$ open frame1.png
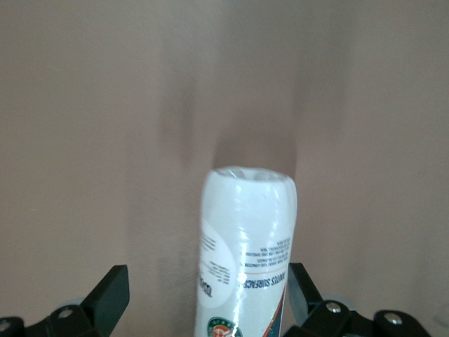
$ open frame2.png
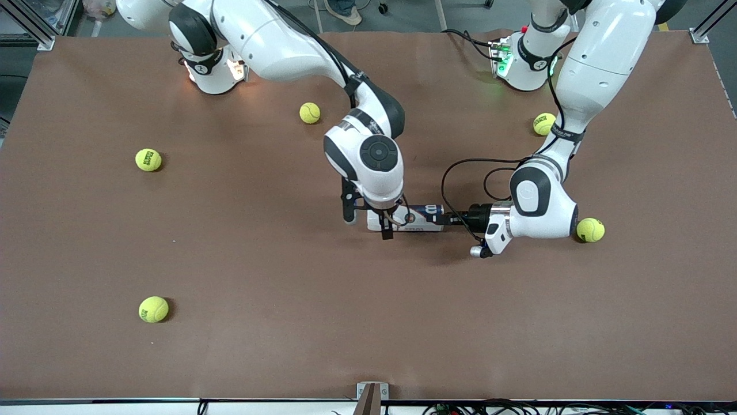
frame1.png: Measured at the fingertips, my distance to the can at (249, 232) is 43 millimeters.
